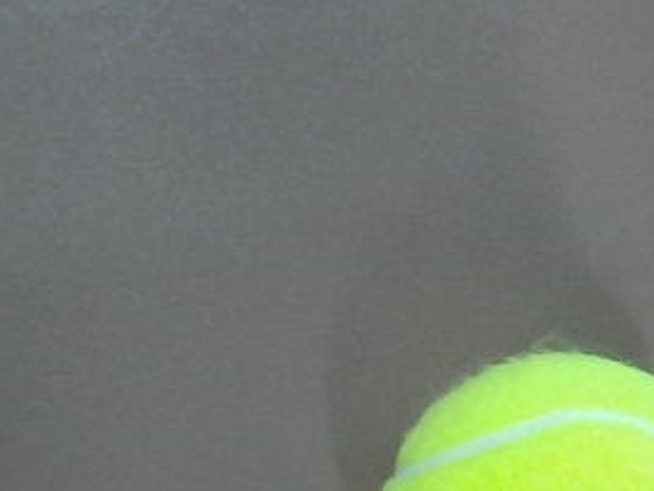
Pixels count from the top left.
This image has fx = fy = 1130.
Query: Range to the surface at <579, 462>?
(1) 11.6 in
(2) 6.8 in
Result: 2
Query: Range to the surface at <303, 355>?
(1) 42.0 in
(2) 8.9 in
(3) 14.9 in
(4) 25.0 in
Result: 2
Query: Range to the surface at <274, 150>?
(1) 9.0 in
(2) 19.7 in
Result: 1
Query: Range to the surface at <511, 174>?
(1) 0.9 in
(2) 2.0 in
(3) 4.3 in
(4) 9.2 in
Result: 4
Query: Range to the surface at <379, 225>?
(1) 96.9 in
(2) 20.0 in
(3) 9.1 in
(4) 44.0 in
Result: 3
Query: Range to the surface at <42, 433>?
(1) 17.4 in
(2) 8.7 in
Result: 2
